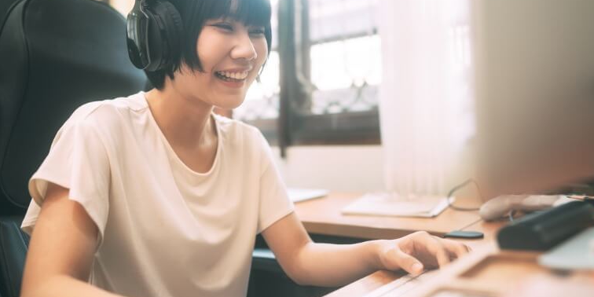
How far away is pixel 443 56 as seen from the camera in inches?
54.7

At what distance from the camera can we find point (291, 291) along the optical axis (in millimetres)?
1097

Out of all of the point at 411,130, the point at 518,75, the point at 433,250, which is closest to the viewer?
the point at 518,75

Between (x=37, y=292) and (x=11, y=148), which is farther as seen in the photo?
(x=11, y=148)

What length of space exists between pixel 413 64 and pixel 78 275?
1.13 meters

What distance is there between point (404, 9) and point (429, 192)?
1.86 feet

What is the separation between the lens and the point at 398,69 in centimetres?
148

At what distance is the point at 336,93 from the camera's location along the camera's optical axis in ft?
6.23

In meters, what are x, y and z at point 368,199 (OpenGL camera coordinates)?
(0.20, -0.14, -1.35)

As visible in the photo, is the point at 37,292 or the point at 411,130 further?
the point at 411,130

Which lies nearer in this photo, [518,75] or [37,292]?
[518,75]

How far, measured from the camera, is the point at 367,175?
1.68m

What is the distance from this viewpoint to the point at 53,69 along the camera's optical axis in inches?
33.3

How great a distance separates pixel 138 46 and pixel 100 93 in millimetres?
179

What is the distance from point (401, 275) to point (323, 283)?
22 cm

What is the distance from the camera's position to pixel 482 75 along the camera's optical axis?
242 mm

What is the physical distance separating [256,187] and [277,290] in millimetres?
284

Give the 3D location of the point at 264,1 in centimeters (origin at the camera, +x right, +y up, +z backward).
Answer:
(-6, 25, -83)

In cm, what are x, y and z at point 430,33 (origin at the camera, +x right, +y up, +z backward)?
(40, 34, -141)

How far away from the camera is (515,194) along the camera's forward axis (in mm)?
270

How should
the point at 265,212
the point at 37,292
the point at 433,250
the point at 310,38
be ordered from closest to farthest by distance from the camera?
the point at 37,292
the point at 433,250
the point at 265,212
the point at 310,38

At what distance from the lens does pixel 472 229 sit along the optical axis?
0.90 meters

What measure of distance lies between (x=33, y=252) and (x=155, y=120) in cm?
33
